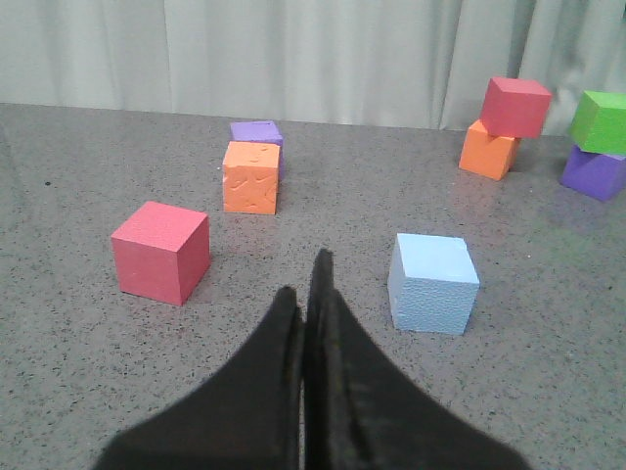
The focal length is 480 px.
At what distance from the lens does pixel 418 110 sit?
0.79 m

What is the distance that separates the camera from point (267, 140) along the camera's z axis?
58.0 centimetres

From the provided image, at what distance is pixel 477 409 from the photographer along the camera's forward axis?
0.35m

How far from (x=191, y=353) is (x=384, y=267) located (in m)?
0.21

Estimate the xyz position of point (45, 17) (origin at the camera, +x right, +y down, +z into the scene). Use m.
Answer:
(-0.399, -0.292, 0.720)

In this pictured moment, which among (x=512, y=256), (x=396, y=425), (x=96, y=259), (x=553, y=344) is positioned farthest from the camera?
(x=512, y=256)

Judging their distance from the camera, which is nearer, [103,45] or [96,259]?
[96,259]

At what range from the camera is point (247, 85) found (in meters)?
0.77

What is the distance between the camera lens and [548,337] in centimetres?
41.9

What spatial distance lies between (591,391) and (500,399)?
0.248ft

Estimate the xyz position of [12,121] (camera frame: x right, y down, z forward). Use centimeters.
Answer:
(-45.2, -13.7, 72.4)

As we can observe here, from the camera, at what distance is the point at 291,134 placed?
75.0 cm

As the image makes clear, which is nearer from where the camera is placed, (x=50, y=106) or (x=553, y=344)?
(x=553, y=344)

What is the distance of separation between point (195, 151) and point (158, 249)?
0.31 m

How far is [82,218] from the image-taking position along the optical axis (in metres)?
0.53

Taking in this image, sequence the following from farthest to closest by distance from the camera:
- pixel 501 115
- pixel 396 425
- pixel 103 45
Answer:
pixel 103 45, pixel 501 115, pixel 396 425

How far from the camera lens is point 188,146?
2.275 feet

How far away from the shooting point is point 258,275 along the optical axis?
46.2cm

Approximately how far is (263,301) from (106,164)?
331 mm

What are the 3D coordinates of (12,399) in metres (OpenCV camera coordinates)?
(-0.211, 0.130, 0.337)

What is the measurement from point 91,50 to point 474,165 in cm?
59.9

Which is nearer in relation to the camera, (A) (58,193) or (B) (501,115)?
(A) (58,193)
